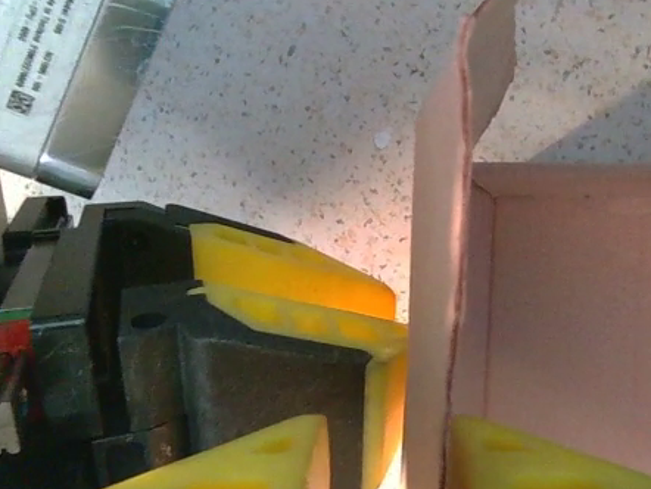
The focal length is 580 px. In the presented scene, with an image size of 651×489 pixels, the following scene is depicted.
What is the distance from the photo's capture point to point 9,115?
0.100 meters

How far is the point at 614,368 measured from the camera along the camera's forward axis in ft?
0.672

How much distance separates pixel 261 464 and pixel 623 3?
220 millimetres

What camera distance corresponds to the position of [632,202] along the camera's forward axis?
0.203 metres

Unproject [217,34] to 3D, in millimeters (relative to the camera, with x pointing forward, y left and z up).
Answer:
(289, 53, 105)

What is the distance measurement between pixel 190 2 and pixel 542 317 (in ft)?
0.753

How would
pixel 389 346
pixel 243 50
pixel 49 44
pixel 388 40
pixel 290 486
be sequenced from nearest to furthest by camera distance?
1. pixel 290 486
2. pixel 49 44
3. pixel 389 346
4. pixel 388 40
5. pixel 243 50

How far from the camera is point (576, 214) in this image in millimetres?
210

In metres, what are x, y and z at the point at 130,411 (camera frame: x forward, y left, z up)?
(0.107, 0.035, -0.030)

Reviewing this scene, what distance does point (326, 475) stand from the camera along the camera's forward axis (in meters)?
0.095

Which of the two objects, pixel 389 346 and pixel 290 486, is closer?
pixel 290 486

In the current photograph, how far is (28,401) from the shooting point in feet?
0.333

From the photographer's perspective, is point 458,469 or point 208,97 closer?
point 458,469

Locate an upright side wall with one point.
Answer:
(436, 315)

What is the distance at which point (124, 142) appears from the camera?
0.313 m

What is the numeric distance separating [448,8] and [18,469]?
221 mm

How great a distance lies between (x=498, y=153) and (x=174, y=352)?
167 mm

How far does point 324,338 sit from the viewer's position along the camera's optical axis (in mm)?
118
